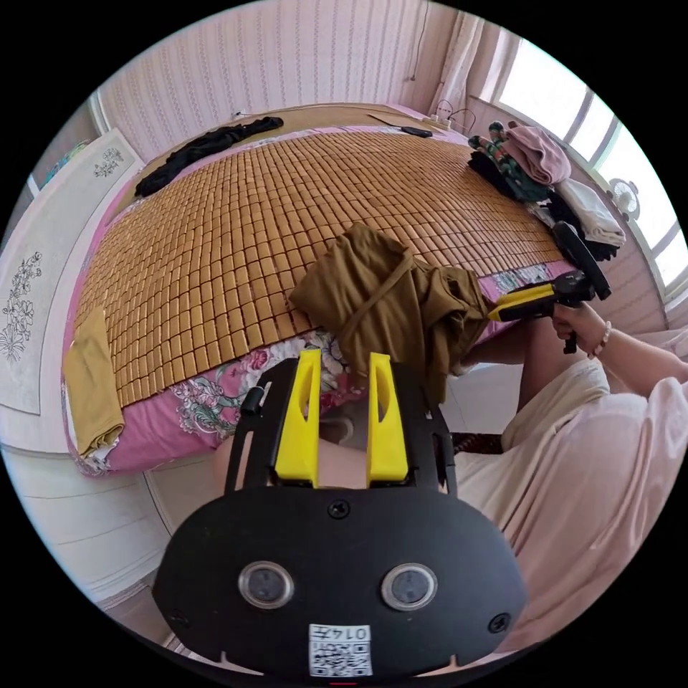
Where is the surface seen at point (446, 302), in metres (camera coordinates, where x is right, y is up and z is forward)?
(0.165, 0.082, 0.307)

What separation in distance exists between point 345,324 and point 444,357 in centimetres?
17.6

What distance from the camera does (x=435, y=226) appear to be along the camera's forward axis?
1.493 feet

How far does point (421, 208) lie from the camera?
0.474m

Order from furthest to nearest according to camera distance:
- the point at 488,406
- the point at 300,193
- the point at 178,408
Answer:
1. the point at 488,406
2. the point at 300,193
3. the point at 178,408

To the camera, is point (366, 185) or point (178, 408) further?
point (366, 185)

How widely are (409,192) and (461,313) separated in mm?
466

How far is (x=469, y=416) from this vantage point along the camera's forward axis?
3.177ft

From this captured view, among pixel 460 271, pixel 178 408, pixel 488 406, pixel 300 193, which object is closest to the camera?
pixel 178 408

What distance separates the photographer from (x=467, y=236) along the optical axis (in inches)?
17.95

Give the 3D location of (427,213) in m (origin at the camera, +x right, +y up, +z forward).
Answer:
(0.226, 0.390, 0.469)

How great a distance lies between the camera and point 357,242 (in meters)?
0.361

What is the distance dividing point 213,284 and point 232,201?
320mm

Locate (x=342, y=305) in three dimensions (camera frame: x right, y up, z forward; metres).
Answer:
(-0.007, 0.075, 0.321)

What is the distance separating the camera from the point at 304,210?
0.438m

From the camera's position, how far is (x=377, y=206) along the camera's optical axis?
0.463m

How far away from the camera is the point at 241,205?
0.440 metres

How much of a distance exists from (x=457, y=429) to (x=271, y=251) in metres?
1.122

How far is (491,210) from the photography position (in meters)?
0.524

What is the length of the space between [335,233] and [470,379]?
105.1 cm

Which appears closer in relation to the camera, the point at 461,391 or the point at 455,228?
the point at 455,228

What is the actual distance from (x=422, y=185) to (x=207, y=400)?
861 mm

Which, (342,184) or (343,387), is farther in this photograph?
(342,184)
